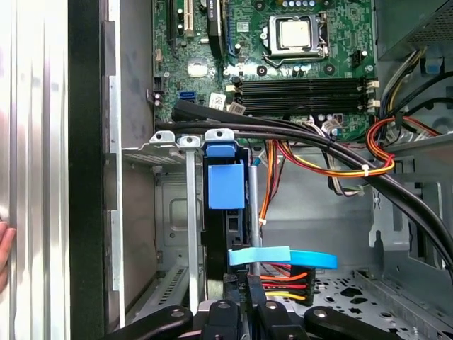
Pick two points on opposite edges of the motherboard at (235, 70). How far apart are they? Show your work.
Real size ≈ 24.2 cm
Opposite edges: (153, 70), (374, 70)
Apparent size = 374 - 153 = 221 px
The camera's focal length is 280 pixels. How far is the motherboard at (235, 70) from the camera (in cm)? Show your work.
Depth = focal length · real size / apparent size = 280 · 24.2 / 221 = 30.7 cm
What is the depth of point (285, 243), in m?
0.32
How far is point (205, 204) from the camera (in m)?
0.17
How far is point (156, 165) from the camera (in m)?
0.31
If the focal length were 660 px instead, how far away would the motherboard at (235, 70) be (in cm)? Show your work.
Depth = focal length · real size / apparent size = 660 · 24.2 / 221 = 72.3 cm
